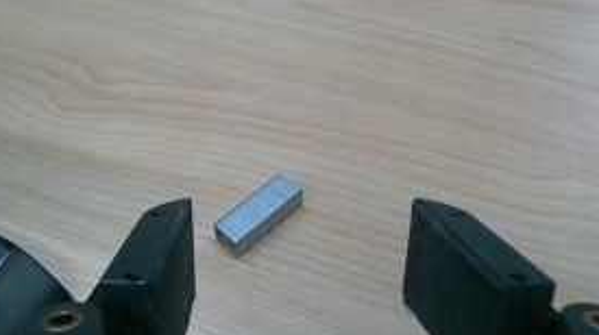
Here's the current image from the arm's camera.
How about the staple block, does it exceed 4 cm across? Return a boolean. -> False
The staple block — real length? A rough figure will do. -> 4 cm.
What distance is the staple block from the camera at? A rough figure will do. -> 18 cm.
